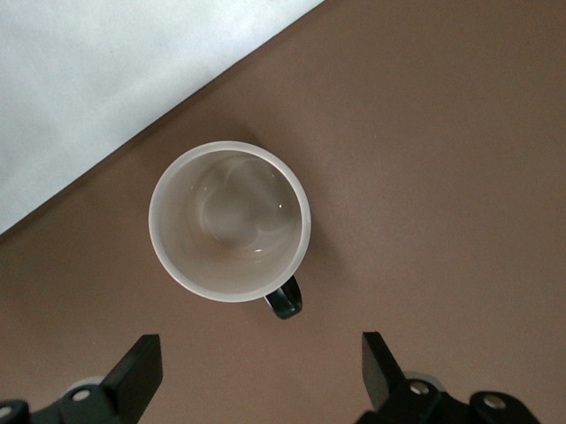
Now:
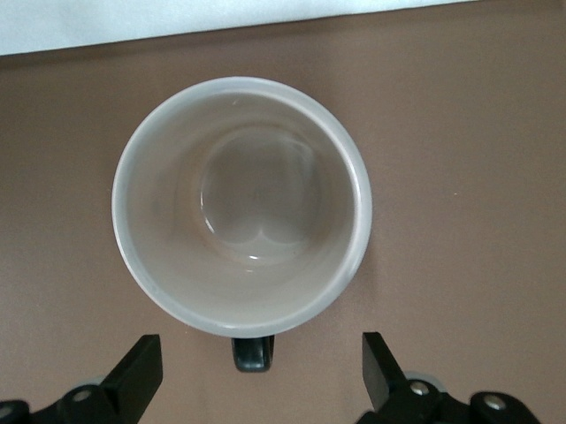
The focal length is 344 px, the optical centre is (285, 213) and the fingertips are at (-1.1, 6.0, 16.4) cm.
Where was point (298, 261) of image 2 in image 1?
[291, 236]
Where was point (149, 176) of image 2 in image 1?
[169, 230]
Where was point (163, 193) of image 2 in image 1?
[183, 237]
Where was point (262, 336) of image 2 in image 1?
[280, 287]
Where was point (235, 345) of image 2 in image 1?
[270, 302]
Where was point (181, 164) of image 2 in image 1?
[185, 213]
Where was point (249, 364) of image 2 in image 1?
[287, 311]
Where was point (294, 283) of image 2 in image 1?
[288, 250]
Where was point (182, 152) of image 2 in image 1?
[181, 205]
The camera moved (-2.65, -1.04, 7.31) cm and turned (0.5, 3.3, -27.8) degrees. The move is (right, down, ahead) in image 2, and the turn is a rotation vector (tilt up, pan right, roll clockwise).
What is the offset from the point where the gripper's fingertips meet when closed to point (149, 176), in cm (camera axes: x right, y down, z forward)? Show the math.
Same point in image 1: (169, 230)
Lens distortion: small
With the camera's turn undone = (169, 230) rotated by (-0.5, -3.3, 27.8) degrees = (152, 171)
Parallax in y = 171 - 176 = -5 px, too small to triangulate
Estimated depth ≈ 14.7 cm
Right of the camera = (x - centre x) × depth / focal length = (149 - 285) × 14.7 / 344 = -5.8 cm
Down from the camera = (y - centre y) × depth / focal length = (176 - 213) × 14.7 / 344 = -1.6 cm
From the fingertips = (right, down, depth) - fingertips = (-5.8, -1.6, 14.7) - (-1.1, 6.0, 16.4) = (-4.7, -7.6, -1.7) cm
Between the fingers? no
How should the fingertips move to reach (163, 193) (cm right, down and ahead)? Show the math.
Same point in image 1: (183, 237)
Lens distortion: small
With the camera's turn undone = (183, 237) rotated by (-0.5, -3.3, 27.8) degrees = (162, 184)
Parallax in y = 184 - 193 = -9 px, too small to triangulate
Estimated depth ≈ 16.8 cm
Right of the camera = (x - centre x) × depth / focal length = (163 - 285) × 16.8 / 344 = -6.0 cm
Down from the camera = (y - centre y) × depth / focal length = (193 - 213) × 16.8 / 344 = -1.0 cm
From the fingertips = (right, down, depth) - fingertips = (-6.0, -1.0, 16.8) - (-1.1, 6.0, 16.4) = (-4.9, -7.0, 0.4) cm
Between the fingers? no
